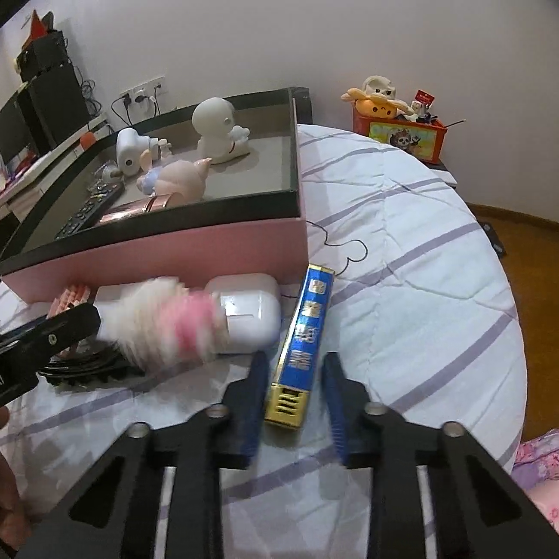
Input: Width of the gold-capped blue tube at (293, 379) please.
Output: around 1.5 cm
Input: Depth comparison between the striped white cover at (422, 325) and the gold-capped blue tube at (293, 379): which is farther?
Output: the striped white cover
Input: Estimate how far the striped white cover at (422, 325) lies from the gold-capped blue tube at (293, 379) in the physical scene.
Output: around 7.3 cm
